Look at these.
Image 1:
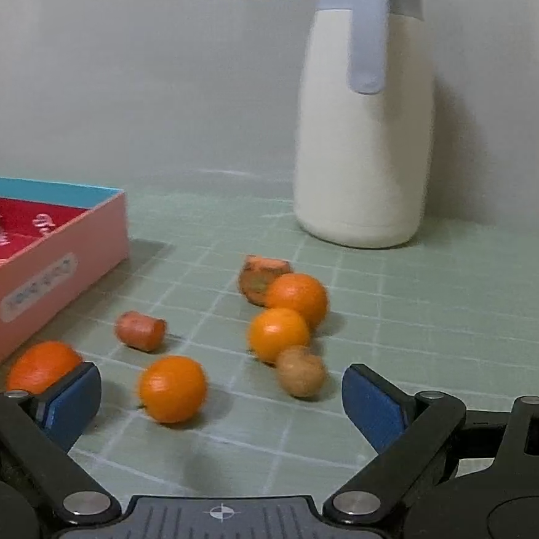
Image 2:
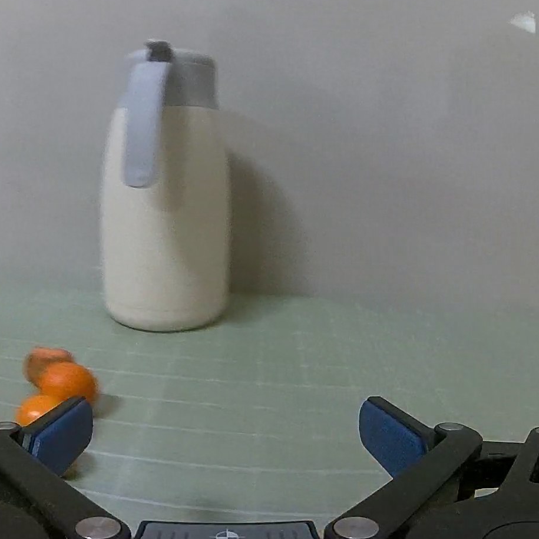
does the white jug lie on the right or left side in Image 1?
right
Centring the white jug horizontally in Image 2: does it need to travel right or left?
right
